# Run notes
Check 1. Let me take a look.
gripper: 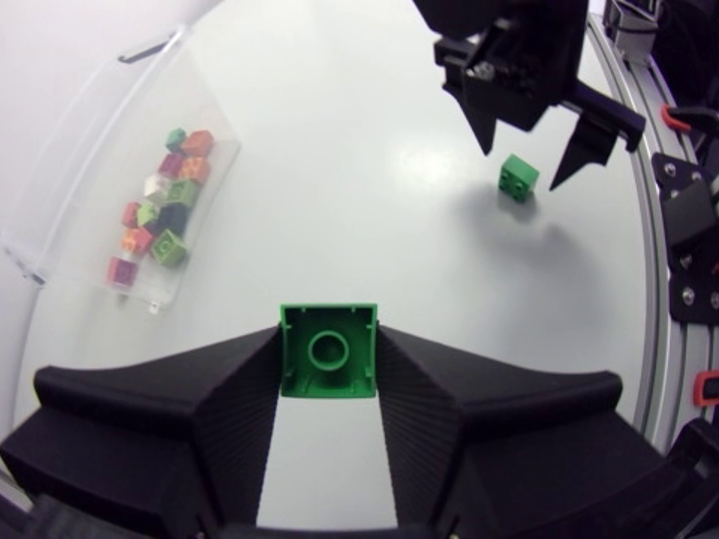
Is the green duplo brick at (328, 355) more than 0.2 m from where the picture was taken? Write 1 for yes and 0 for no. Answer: 0
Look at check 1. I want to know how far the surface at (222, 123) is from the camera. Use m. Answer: 0.35
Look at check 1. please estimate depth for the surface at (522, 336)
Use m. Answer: 0.25
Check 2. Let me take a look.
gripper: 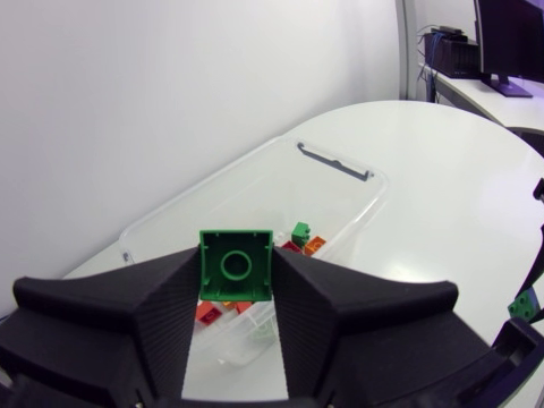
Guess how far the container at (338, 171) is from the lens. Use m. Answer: 0.33
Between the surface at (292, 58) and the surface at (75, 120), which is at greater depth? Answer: surface at (292, 58)
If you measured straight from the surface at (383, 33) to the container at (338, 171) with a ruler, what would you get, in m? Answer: 1.10
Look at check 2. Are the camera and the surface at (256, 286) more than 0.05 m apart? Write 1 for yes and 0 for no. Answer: 1
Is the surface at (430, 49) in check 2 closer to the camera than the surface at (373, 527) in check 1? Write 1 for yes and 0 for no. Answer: 0
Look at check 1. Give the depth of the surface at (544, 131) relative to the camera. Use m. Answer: 0.30
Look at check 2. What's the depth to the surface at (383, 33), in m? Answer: 0.96
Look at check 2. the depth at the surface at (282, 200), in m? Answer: 0.42
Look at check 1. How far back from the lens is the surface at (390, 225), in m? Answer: 0.31
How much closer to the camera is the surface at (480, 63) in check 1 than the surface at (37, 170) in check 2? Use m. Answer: 0.19
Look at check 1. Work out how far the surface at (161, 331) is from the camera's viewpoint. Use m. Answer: 0.33
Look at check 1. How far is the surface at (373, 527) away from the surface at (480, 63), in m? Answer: 0.33
